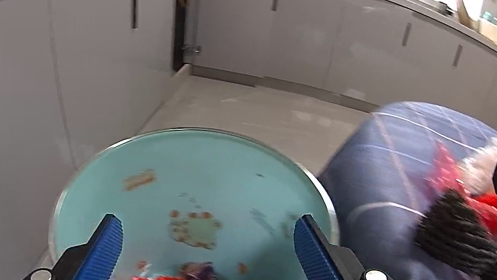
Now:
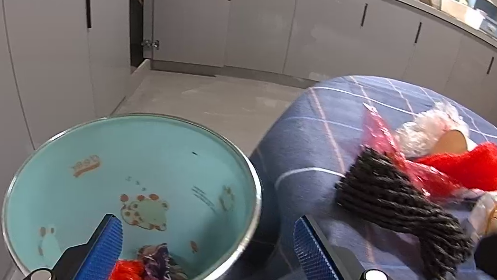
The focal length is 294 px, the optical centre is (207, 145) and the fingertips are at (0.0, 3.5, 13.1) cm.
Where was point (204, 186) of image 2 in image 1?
[265, 210]
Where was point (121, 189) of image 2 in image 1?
[172, 205]
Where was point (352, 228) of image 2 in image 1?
[428, 269]
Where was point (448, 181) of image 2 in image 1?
out of view
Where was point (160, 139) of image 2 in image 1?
[223, 158]
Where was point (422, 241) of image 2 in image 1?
out of view
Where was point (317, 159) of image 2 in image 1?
[391, 193]
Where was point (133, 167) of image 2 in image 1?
[190, 184]
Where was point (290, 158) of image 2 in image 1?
[365, 191]
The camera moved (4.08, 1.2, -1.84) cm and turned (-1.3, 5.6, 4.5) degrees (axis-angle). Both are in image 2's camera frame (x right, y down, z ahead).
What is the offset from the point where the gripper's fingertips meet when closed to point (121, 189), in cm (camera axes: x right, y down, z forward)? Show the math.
Match in image 1: (172, 205)
Lens distortion: too large to triangulate
Depth by eye ~ 36.2 cm
Right of the camera ~ -11.1 cm
Down from the camera ~ 5.7 cm
From the fingertips = (right, down, depth) - fingertips = (-11.1, 5.7, 36.2) - (0.0, 3.5, 13.1) = (-11.1, 2.2, 23.1) cm
Would closing now pinch that exact spot? no
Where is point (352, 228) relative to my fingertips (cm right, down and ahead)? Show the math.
Match in image 1: (428, 269)
Lens distortion: too large to triangulate
Depth by eye ~ 17.5 cm
Right of the camera ~ 9.7 cm
Down from the camera ~ 5.6 cm
From the fingertips = (right, down, depth) - fingertips = (9.7, 5.6, 17.5) - (0.0, 3.5, 13.1) = (9.7, 2.1, 4.4) cm
Would closing now pinch that exact spot? no
